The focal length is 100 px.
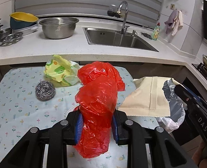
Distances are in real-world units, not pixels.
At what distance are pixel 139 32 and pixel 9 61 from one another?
4.106 ft

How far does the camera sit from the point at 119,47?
0.606 meters

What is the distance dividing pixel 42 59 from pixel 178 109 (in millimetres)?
741

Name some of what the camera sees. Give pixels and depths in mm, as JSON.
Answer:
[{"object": "steel scourer", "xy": [45, 90], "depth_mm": 317}, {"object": "sink", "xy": [119, 38], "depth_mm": 942}, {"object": "steel colander bowl", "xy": [58, 27], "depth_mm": 494}, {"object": "yellow-green wrapper", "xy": [61, 71], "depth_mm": 384}, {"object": "floral tablecloth", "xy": [12, 110], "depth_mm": 256}, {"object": "crumpled red plastic bag", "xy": [97, 95], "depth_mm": 107}]

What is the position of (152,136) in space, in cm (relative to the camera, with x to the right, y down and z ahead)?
(4.0, 4.2, 6.8)

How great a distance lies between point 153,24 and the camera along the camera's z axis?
107.2 cm

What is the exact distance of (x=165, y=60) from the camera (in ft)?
2.148

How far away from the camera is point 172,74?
0.864 metres

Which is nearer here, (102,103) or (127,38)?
(102,103)

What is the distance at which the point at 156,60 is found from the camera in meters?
0.627

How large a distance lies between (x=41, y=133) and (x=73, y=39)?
621 mm

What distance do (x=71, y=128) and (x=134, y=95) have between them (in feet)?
0.499

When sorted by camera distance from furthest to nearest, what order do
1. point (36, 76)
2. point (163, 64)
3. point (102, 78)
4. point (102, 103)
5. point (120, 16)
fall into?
point (163, 64), point (120, 16), point (36, 76), point (102, 78), point (102, 103)

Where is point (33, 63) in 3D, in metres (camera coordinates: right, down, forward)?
(-0.345, -0.097, 0.421)

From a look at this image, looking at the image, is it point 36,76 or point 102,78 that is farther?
point 36,76

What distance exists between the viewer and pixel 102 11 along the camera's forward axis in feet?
2.761

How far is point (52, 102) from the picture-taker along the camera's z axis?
1.064ft

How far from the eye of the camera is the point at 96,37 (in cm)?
89.7
